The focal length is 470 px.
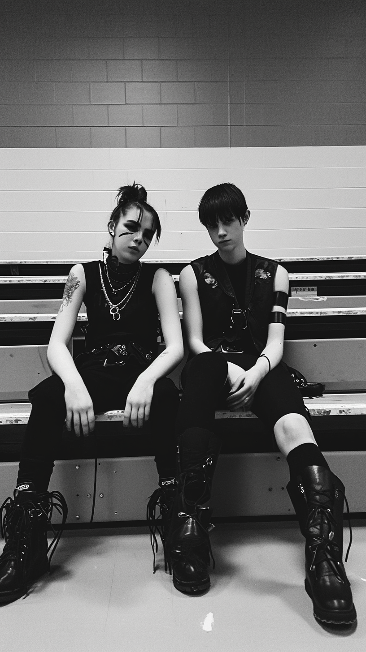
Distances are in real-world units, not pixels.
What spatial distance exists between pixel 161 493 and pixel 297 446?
0.37 meters

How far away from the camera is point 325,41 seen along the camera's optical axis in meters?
3.76

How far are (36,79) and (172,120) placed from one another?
1.10m

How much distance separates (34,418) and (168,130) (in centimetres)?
313

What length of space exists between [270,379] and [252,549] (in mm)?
458

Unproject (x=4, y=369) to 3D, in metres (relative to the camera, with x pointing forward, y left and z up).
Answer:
(1.70, 0.64, -0.16)

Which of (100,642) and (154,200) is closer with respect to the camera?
(100,642)

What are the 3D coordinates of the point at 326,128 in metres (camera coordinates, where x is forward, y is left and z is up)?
(3.76, -1.14, 1.57)

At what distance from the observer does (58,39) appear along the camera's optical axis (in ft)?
12.1

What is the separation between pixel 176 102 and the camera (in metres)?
3.76

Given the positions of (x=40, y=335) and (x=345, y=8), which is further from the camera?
(x=345, y=8)

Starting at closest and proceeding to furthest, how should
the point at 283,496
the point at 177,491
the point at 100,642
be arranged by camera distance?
the point at 100,642, the point at 177,491, the point at 283,496

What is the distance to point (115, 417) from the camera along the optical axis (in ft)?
4.22

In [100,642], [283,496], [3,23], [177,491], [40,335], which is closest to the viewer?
[100,642]

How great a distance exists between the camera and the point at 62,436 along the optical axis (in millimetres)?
1317

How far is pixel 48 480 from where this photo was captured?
1.19 metres

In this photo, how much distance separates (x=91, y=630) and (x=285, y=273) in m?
1.15

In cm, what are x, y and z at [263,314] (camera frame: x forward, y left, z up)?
(155, -26, 4)

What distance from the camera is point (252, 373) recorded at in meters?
1.27

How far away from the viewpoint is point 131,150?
372 centimetres

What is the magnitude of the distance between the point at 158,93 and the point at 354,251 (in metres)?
2.01

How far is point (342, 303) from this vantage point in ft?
8.15
